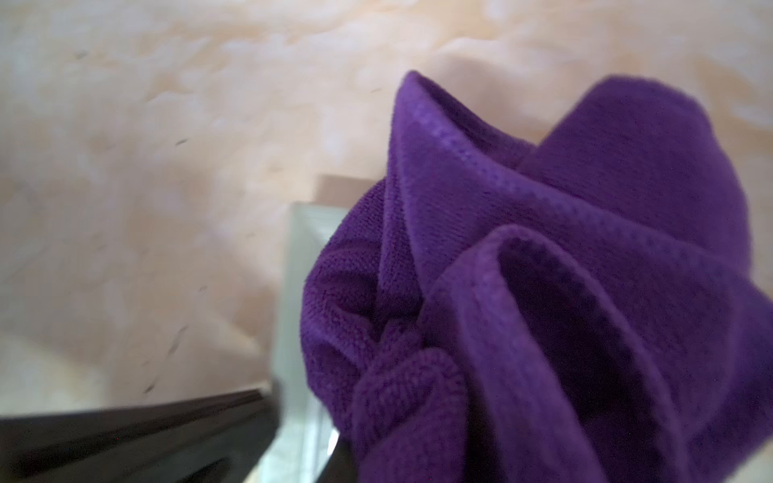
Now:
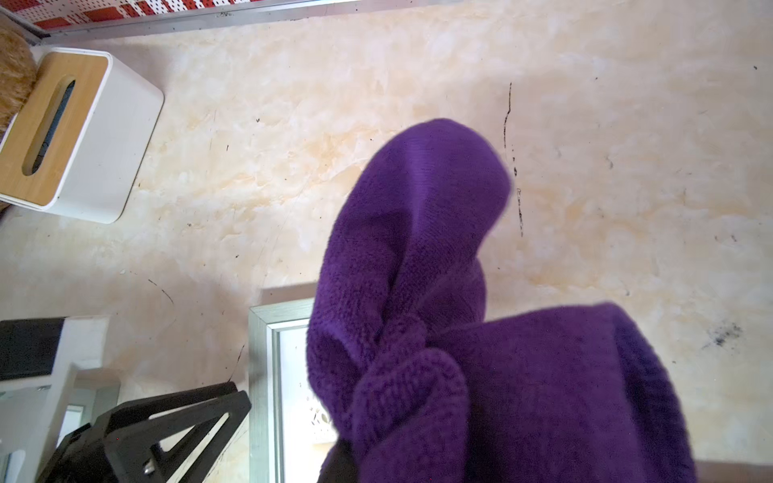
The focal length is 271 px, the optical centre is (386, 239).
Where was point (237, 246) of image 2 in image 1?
[183, 119]
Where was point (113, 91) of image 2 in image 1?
out of view
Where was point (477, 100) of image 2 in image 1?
out of view
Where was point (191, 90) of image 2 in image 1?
out of view
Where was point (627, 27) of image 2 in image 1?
out of view
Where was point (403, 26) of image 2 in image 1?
out of view
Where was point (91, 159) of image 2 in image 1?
out of view
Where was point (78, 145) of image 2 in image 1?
out of view
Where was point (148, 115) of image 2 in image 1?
out of view
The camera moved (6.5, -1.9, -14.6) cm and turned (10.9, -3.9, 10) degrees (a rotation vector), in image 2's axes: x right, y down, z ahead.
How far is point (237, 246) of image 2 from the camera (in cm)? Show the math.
Match in image 1: (183, 119)
Lens distortion: small, but non-square pixels can throw off triangulation
Depth by eye ≈ 30.0 cm
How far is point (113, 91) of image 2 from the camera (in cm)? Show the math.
Match in image 1: out of view, so can't triangulate
Depth by eye ≈ 31.1 cm
